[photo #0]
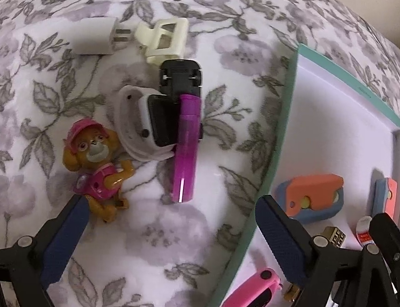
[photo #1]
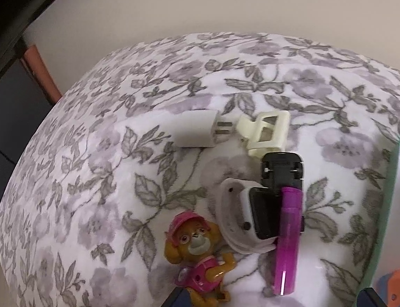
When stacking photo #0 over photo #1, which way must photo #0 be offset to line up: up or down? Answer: down
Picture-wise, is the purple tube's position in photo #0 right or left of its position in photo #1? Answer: left
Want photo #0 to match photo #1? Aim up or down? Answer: up
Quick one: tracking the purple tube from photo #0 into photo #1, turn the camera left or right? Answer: right
